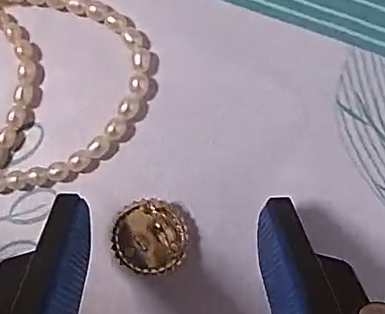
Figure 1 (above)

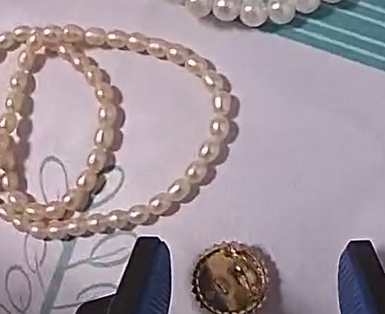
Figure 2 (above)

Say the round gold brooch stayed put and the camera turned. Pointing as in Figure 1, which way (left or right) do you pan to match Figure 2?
left
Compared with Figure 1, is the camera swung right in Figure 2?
no
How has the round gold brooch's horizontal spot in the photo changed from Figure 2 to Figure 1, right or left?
left
